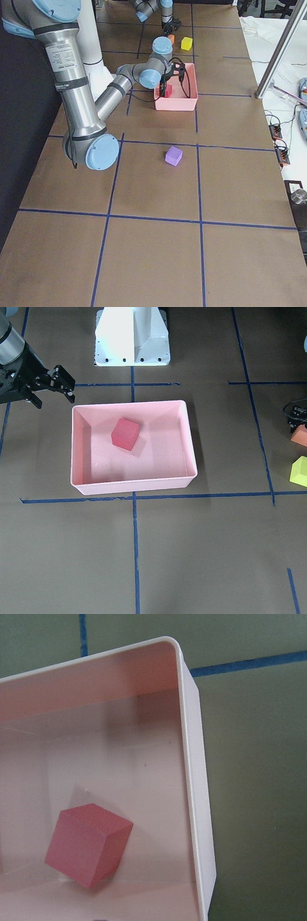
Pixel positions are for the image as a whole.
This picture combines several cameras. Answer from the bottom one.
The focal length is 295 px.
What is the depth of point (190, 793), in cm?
22.9
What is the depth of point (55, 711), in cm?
39.2
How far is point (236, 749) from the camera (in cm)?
32.3
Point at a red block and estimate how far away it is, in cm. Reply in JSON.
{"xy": [87, 844], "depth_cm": 30.5}
